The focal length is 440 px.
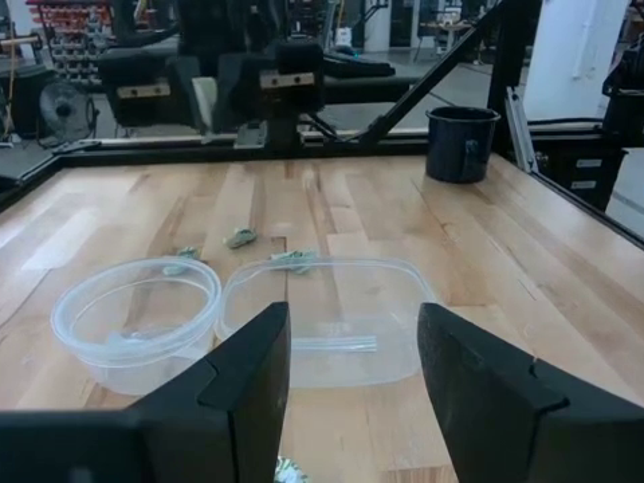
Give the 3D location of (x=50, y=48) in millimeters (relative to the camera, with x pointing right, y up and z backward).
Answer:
(-2197, 1556, -3462)

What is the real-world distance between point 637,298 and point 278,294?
0.348m

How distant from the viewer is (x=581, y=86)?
10.594 ft

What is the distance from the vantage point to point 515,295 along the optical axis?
41.9 cm

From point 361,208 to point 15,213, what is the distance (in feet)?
1.606

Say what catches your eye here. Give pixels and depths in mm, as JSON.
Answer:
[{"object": "bin", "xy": [138, 315], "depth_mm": 399}]

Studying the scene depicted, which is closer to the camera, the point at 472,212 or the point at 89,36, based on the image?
the point at 472,212

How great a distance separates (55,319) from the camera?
1.022ft

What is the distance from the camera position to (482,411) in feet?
0.242

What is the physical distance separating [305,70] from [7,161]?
11.895 feet

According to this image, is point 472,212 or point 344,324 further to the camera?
point 472,212

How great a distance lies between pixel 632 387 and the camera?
32.9 cm

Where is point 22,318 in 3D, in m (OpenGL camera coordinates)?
(-0.284, -0.073, -0.403)

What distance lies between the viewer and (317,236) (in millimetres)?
535

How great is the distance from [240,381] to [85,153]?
85.5 cm

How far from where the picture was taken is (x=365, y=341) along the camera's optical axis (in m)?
0.367

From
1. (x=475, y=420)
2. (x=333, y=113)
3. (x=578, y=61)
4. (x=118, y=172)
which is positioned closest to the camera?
(x=475, y=420)

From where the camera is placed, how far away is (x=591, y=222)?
0.558 m
